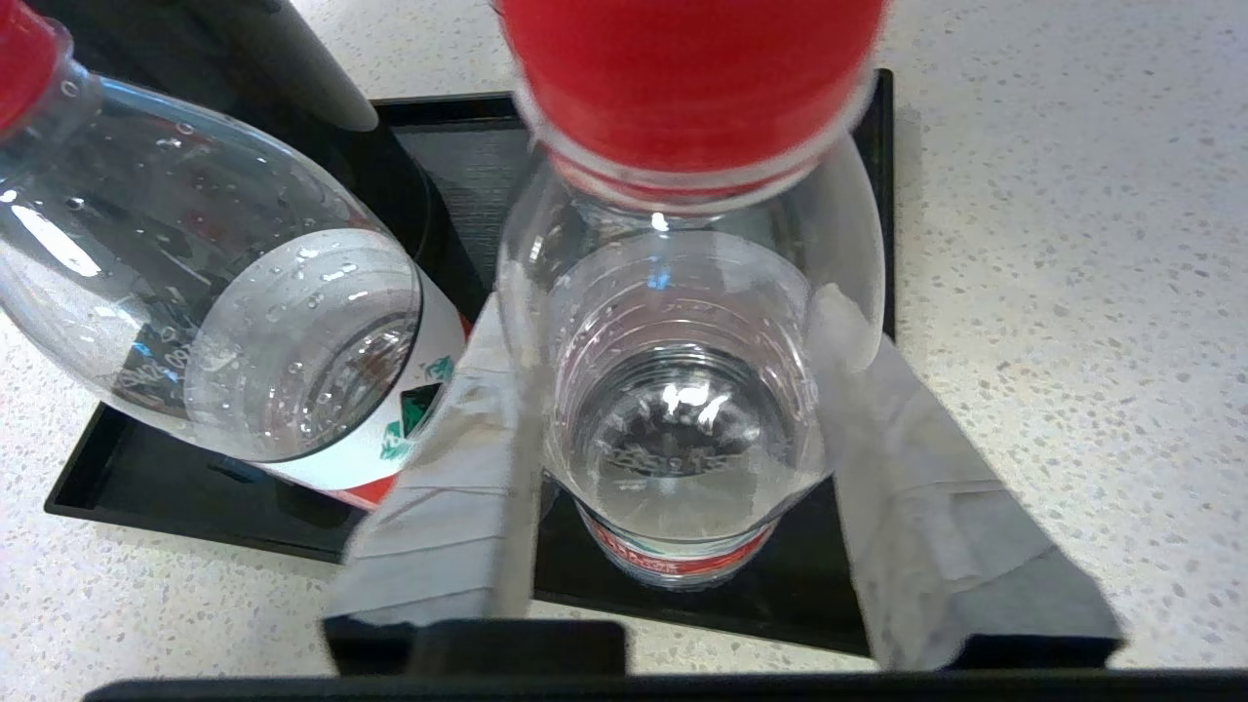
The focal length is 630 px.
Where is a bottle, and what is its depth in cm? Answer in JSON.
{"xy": [218, 291], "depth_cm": 11.3}
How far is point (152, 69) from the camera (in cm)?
18.5
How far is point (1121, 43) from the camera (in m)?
0.264
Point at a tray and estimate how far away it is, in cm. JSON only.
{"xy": [140, 481], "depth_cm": 29.5}
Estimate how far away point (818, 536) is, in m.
0.219
